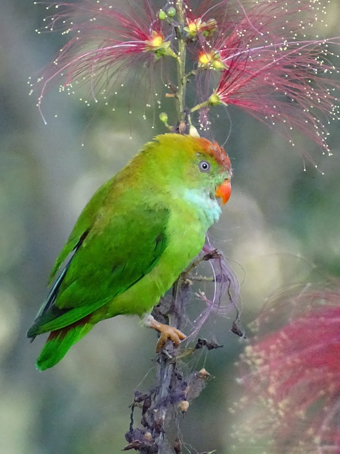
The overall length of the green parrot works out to 5.0 inches.
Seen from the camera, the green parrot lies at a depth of 11.3 inches.
